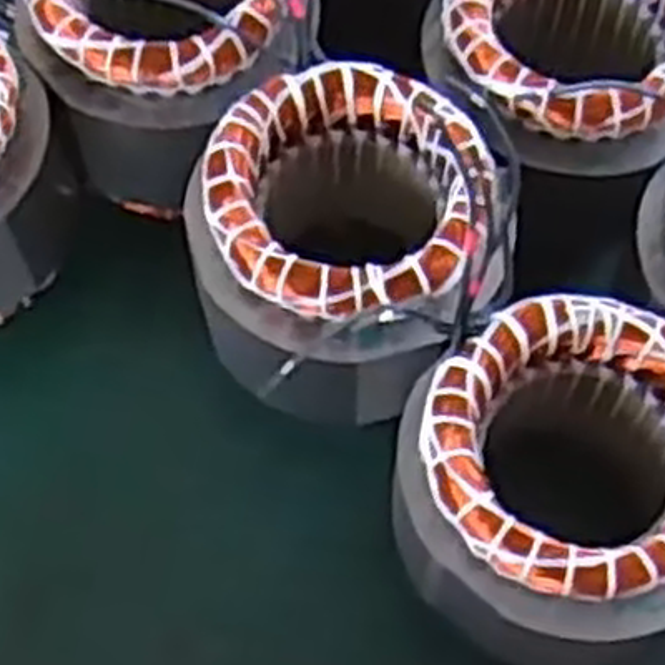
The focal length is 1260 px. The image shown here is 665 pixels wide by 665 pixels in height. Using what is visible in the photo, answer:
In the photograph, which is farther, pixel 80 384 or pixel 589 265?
pixel 589 265

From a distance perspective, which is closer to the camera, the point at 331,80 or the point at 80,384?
the point at 331,80

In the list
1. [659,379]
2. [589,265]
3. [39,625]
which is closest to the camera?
[659,379]

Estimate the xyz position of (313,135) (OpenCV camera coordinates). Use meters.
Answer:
(-0.009, -0.095, 0.606)

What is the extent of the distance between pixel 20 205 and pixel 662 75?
310 millimetres

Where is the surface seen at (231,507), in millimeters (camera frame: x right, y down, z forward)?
(-50, 88, 632)

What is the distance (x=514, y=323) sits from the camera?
21.14 inches

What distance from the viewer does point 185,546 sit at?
0.625 m

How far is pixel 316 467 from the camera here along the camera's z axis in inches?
25.15

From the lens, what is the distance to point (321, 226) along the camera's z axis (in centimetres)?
67.5

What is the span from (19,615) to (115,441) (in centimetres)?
9.8

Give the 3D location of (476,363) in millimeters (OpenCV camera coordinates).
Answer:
(60, 13, 524)

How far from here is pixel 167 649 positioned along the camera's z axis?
0.605 meters

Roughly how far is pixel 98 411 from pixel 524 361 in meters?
0.233

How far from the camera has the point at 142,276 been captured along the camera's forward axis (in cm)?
67.5

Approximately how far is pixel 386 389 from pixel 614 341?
121 millimetres

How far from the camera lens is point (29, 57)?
0.631 metres

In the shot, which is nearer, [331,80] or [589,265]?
[331,80]

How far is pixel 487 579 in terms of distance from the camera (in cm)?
52.9

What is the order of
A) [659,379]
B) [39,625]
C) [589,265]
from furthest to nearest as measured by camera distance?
1. [589,265]
2. [39,625]
3. [659,379]

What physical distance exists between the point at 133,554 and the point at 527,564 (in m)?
0.216

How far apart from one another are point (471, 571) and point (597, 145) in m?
0.227

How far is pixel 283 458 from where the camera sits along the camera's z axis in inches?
25.27
